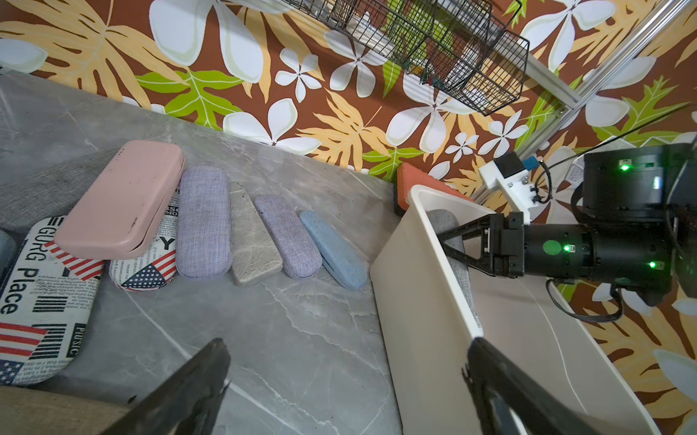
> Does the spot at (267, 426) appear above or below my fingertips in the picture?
below
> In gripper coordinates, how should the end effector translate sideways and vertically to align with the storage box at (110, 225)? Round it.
24 centimeters to the left; 3 centimeters down
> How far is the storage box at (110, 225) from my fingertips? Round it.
roughly 29 centimeters
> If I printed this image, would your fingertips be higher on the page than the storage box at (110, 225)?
no
